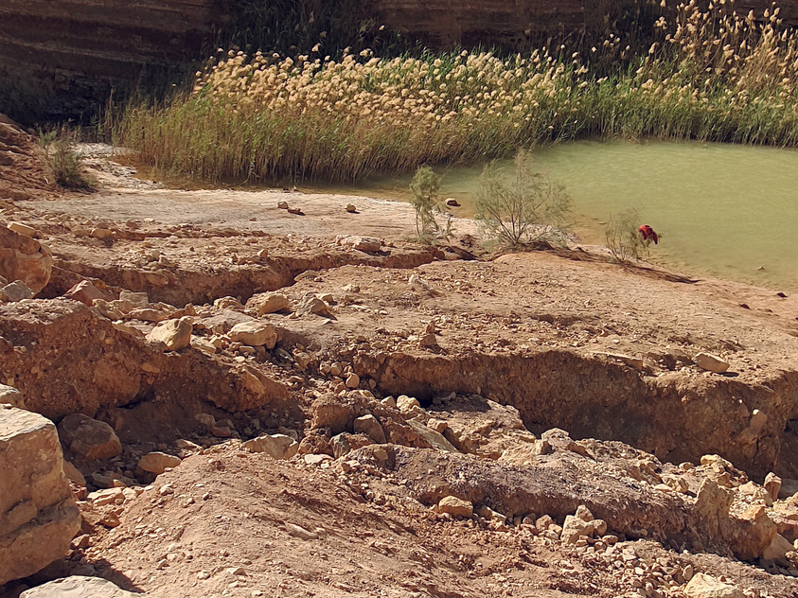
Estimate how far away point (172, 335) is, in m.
2.949
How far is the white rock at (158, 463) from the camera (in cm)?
251.0
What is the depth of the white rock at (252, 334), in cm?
326.6
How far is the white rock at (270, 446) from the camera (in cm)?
270.7
